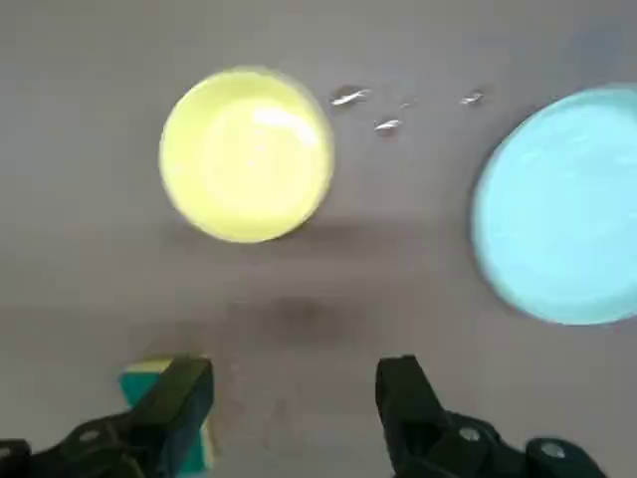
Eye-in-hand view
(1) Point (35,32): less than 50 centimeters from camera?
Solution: Yep
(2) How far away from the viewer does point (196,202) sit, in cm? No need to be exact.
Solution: 29 centimeters
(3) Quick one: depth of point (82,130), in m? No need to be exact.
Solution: 0.32 meters
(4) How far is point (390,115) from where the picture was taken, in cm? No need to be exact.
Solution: 31 centimeters
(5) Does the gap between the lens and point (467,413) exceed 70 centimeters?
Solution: Nope
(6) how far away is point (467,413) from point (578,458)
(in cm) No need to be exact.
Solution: 31 centimeters
